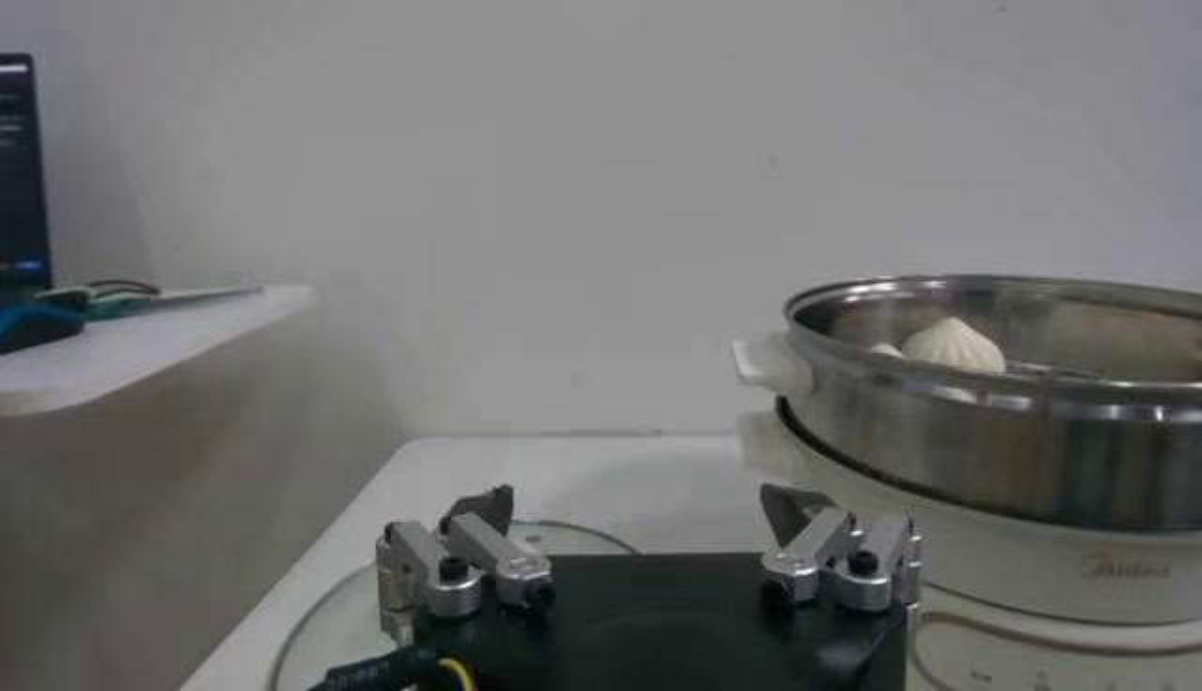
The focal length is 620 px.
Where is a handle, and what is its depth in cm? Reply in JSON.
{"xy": [770, 368], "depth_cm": 39.2}
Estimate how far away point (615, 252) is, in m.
0.715
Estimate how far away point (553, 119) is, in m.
0.678
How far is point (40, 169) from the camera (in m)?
0.649
